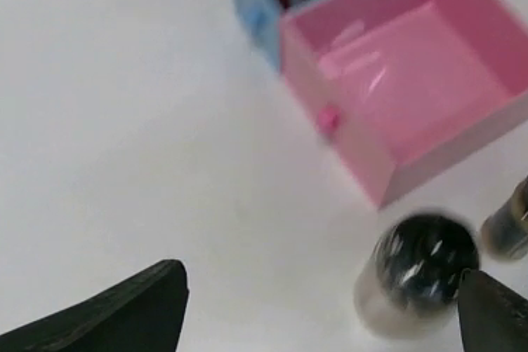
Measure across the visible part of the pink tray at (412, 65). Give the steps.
Actual size: about 18.2 cm
Opposite edges: (316, 124), (505, 5)
Size in pixels = sqrt((505 - 316)^2 + (124 - 5)^2) = 223 px
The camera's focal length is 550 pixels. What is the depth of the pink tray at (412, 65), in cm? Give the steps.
Depth = focal length * actual size / size in pixels = 550 * 18.2 / 223 = 44.9 cm
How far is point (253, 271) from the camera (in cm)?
41.1
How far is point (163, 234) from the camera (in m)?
0.415
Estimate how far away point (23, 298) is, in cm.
38.8
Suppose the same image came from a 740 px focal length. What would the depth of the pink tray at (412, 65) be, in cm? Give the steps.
Depth = focal length * actual size / size in pixels = 740 * 18.2 / 223 = 60.4 cm
